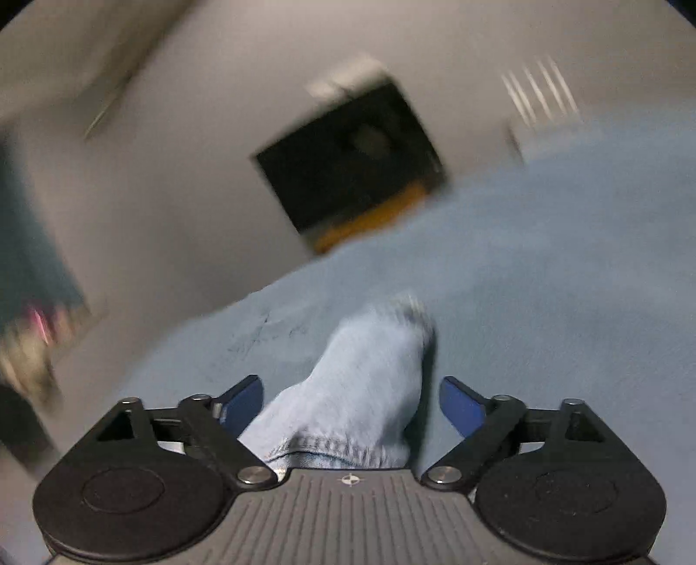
The depth at the pale wall at column 174, row 174 is 1.51 meters.
The surface at column 139, row 95 is farther from the camera than the surface at column 560, row 444 by 1.23 meters.
By my estimate, the surface at column 76, row 266 is 1.35 meters from the camera.
Seen from the camera, the dark framed panel at column 348, row 161 lies at a depth of 1.08 meters.
The distance from the camera to the surface at column 115, row 362 minus the distance to the surface at column 391, row 539 comes out to 1.38 meters.
Ranking the surface at column 478, row 143 and the surface at column 144, row 300 by depth, the farther comes out as the surface at column 144, row 300.
